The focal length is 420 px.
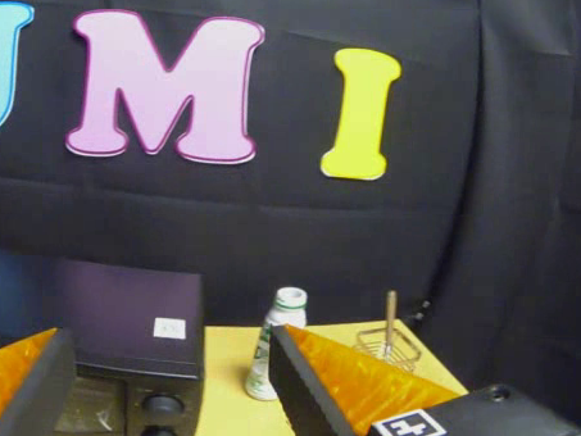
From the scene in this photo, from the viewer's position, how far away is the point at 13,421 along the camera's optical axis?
7.5 centimetres

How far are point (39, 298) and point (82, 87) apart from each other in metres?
0.513

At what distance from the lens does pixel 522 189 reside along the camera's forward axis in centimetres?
103.0

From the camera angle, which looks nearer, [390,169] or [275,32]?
[275,32]

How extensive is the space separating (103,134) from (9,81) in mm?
230

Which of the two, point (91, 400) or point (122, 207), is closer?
point (91, 400)

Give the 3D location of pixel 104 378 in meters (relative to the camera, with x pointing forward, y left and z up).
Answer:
(0.329, 0.154, -0.174)

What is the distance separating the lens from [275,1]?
31.24 inches

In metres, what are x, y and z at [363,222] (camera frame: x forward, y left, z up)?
(1.031, -0.182, -0.016)

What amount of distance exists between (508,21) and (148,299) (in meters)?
1.188

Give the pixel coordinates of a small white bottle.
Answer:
[262,378]

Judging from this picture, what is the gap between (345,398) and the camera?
107 millimetres

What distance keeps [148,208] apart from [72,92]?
12.14 inches

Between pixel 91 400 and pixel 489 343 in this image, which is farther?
pixel 489 343

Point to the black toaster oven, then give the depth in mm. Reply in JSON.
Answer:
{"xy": [81, 305], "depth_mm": 404}

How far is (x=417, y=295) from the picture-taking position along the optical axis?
3.914 feet

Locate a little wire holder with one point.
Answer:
[391, 343]

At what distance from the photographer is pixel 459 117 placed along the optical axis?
108.2 cm

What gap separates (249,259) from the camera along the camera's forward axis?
93.6 centimetres

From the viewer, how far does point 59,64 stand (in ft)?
2.175
